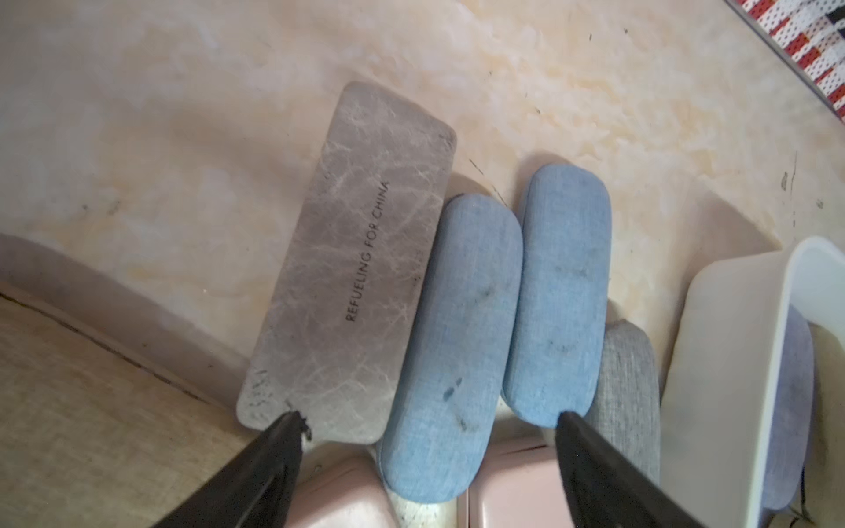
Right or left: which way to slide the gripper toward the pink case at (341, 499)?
left
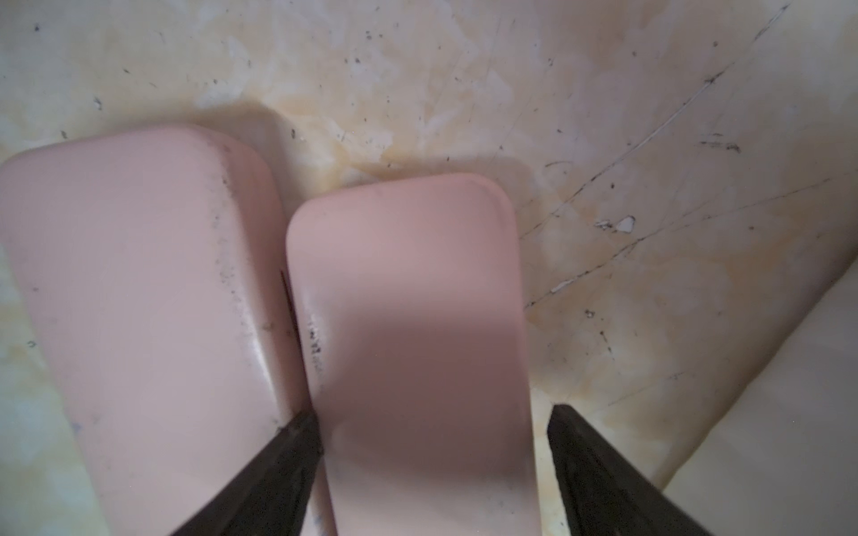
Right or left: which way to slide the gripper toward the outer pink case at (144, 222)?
left
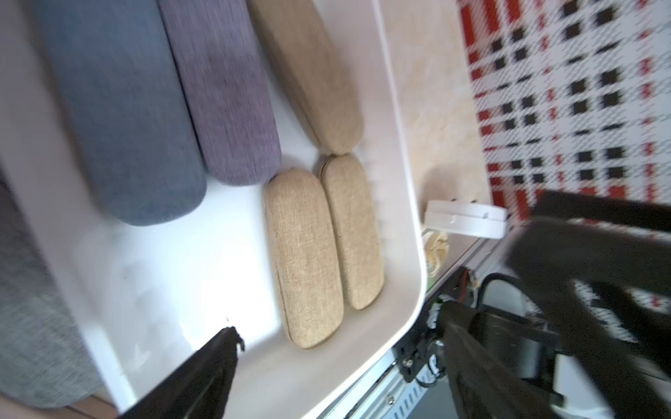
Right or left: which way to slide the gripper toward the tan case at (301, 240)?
left
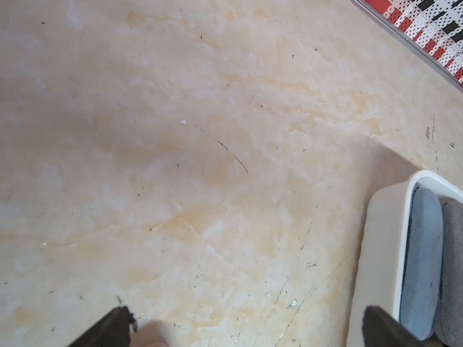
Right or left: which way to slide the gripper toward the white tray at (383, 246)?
right
